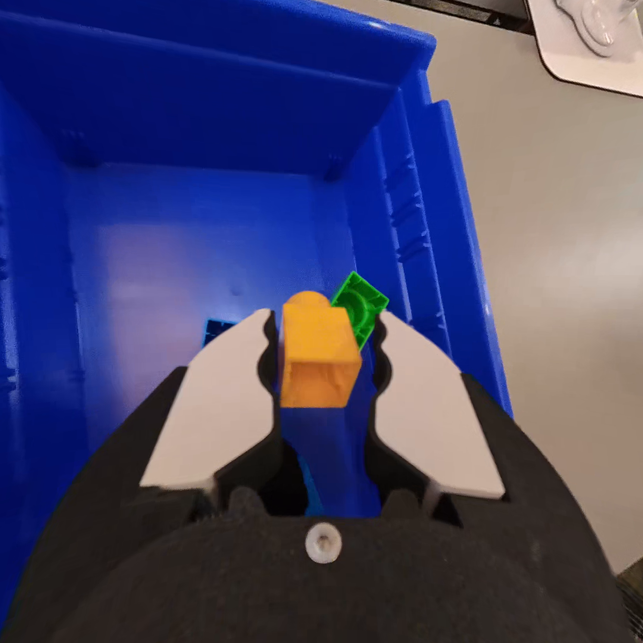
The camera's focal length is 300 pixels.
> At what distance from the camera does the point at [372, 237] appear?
It's about 8.5 inches away.
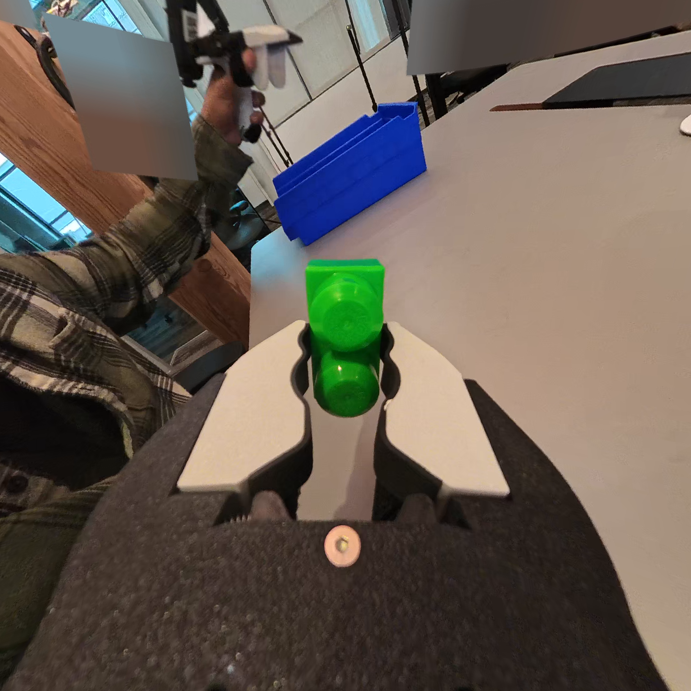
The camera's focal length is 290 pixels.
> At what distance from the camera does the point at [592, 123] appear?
It's about 14.8 inches away.
